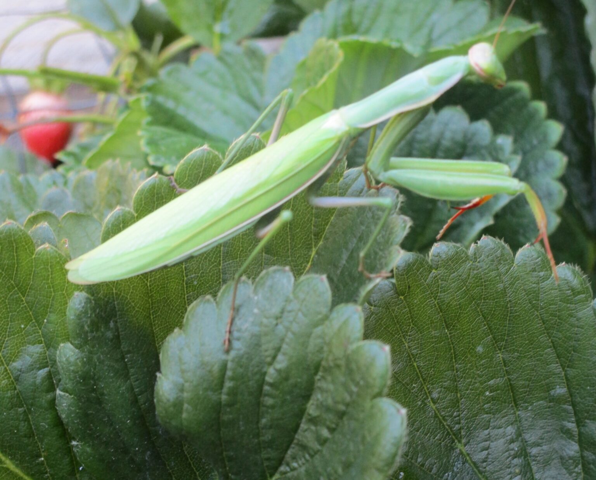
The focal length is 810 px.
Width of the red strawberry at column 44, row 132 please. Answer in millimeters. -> Something like 22 mm.
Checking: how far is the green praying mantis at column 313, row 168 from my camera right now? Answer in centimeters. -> 11.9 cm, roughly.
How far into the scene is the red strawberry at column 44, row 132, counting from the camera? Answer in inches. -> Looks like 9.7 in.
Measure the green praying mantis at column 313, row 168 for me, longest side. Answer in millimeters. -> It's about 69 mm long.
